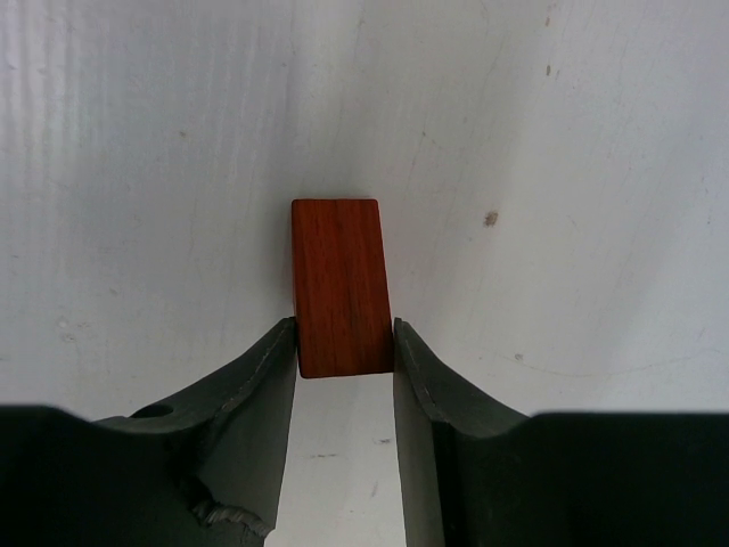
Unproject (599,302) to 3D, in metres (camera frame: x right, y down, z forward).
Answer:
(0.111, 0.011, 0.209)

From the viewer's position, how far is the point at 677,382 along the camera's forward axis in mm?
253

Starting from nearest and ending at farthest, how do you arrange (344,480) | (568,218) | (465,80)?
(465,80) < (568,218) < (344,480)

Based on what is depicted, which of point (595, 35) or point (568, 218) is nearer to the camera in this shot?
point (595, 35)

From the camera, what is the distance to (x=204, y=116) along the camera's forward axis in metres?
0.13

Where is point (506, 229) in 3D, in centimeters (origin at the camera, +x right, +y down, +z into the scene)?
(5.6, -2.0, 17.8)

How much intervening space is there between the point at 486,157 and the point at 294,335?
9.4 centimetres

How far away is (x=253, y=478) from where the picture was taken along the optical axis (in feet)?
0.28

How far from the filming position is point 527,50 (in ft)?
0.49

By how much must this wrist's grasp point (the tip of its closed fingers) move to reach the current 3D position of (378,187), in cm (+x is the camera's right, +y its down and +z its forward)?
(1.1, -4.9, 0.7)

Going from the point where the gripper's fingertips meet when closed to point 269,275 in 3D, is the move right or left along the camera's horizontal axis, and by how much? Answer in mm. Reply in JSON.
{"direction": "left", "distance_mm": 28}

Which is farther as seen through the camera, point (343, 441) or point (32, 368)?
point (343, 441)

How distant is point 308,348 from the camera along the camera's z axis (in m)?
0.13

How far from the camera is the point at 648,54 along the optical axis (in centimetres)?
16.1

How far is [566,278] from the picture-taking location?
0.20 m

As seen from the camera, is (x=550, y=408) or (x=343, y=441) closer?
(x=343, y=441)

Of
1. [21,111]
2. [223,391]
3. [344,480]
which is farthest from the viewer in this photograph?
[344,480]

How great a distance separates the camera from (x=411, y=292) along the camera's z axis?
0.18 meters

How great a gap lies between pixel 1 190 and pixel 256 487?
112 mm

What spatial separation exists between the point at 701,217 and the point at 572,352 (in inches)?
3.34

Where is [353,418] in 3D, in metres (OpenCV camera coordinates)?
(-0.005, 0.062, 0.199)

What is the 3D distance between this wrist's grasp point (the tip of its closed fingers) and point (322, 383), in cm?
4.7

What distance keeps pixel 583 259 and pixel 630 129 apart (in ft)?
0.18

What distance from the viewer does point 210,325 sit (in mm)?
161

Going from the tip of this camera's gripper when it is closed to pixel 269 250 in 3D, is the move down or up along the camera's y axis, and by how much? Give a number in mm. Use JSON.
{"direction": "up", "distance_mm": 27}

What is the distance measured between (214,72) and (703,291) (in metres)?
0.25

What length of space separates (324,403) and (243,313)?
0.184 ft
